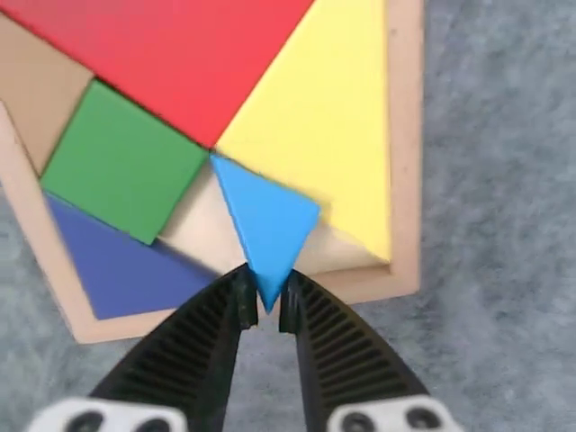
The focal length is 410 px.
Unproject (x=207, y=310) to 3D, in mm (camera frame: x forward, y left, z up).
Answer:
(104, 19, -25)

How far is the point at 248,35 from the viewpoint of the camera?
0.117 metres

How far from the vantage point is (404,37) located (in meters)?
0.123

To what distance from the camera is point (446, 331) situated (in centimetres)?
18.2

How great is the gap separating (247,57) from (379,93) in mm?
43

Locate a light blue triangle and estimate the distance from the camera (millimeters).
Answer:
(267, 221), 123 millimeters

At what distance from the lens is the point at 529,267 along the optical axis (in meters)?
0.171

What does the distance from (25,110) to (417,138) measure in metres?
0.120

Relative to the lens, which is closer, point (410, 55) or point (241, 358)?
point (410, 55)

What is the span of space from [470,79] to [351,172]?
0.159 feet

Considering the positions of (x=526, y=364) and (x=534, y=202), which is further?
(x=526, y=364)

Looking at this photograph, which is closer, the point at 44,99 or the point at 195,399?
the point at 195,399

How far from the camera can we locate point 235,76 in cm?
12.1

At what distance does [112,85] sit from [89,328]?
0.286 ft

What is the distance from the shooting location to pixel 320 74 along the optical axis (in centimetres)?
12.5

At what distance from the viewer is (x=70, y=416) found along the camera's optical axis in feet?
0.232

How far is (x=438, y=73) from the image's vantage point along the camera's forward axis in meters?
0.132

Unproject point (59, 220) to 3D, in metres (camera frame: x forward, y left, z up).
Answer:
(0.132, 0.072, -0.003)
